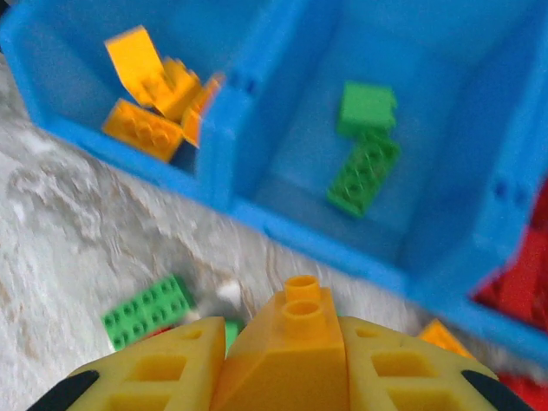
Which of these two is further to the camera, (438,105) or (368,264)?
(438,105)

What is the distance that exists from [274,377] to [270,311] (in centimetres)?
2.0

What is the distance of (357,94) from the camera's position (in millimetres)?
270

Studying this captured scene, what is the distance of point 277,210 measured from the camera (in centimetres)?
28.4

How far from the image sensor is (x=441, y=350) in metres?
0.07

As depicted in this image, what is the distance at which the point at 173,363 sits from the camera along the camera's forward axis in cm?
6.8

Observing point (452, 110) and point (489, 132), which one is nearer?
point (489, 132)

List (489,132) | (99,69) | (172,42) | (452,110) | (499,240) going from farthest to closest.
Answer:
(172,42), (452,110), (99,69), (489,132), (499,240)

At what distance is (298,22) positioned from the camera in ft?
0.66

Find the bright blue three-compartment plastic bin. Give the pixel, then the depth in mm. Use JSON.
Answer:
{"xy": [301, 236], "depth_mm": 225}

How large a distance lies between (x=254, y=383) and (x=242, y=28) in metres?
0.33

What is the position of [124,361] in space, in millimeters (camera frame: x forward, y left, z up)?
(70, 31, -32)

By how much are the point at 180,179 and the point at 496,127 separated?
0.658ft

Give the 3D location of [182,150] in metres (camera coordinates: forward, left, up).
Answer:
(0.294, 0.079, 0.048)

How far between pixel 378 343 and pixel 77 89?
0.28m

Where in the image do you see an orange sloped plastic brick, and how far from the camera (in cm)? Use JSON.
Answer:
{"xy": [296, 331], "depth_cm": 7.4}

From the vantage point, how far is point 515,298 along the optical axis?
0.23 m

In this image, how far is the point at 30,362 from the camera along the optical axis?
269 millimetres

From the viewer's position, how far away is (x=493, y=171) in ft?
0.57
